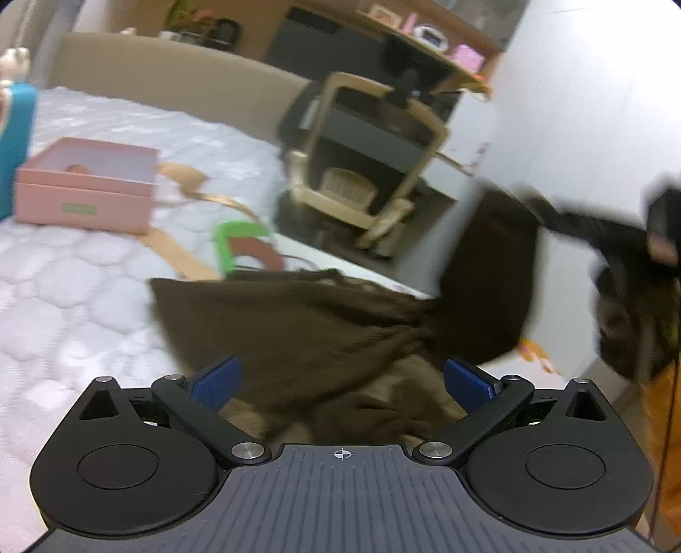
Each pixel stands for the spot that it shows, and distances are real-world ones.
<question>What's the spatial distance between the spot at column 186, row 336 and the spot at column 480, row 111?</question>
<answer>Roughly 186.0 centimeters in a straight line.</answer>
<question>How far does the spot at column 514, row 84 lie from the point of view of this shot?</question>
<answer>132.5 centimeters or so.</answer>
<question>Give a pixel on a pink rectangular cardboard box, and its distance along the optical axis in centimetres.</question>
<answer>column 85, row 190, 27.0 centimeters</answer>
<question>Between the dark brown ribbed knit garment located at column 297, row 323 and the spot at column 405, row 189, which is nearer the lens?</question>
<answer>The dark brown ribbed knit garment located at column 297, row 323 is in front.</answer>
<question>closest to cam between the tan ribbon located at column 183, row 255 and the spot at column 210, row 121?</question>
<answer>That would be the tan ribbon located at column 183, row 255.</answer>
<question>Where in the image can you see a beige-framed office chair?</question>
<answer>column 365, row 169</answer>
